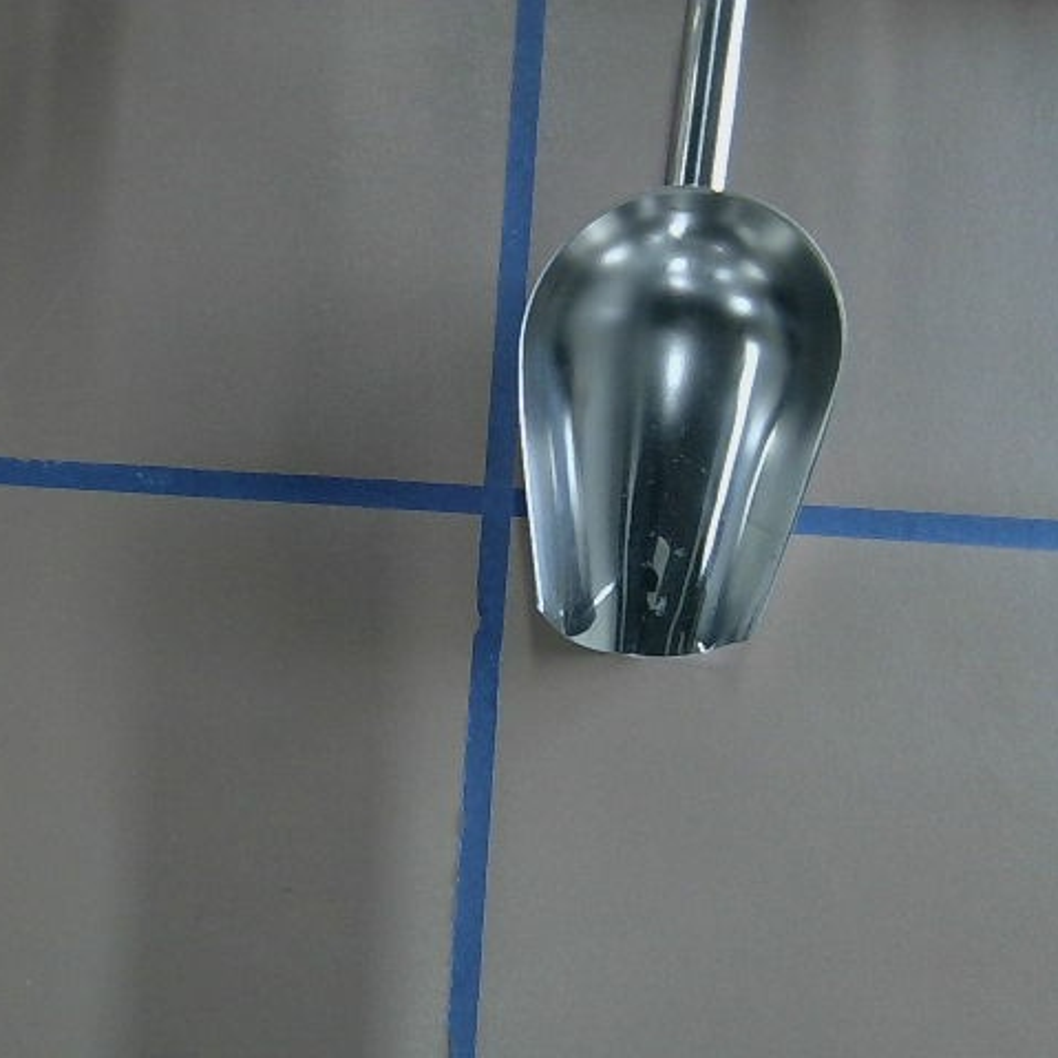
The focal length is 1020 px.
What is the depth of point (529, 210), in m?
0.358
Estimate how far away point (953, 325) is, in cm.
34.4
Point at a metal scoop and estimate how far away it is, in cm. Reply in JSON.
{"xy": [683, 440], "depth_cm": 32.1}
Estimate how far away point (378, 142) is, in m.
0.364
